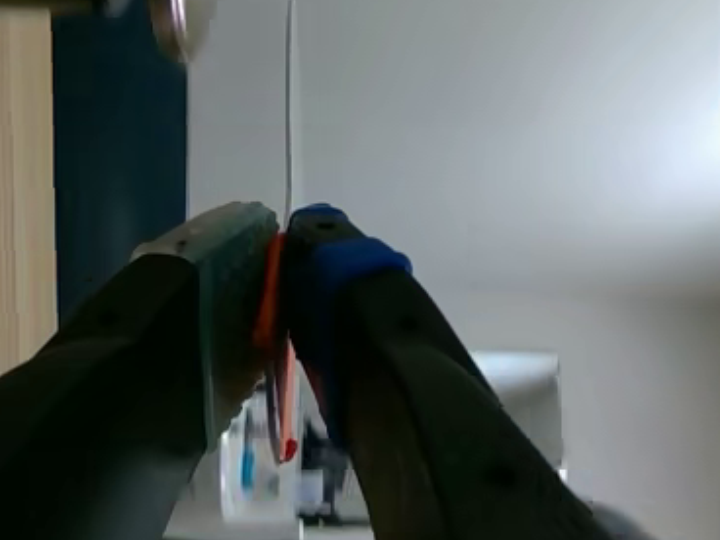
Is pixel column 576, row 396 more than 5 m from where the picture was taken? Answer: No
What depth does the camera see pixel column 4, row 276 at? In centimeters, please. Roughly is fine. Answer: 43
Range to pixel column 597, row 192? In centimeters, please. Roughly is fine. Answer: 210
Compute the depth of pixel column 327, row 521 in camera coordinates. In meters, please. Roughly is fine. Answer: 2.67
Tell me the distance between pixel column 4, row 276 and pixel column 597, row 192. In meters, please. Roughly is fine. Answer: 1.88
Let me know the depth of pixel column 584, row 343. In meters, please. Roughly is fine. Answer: 2.87
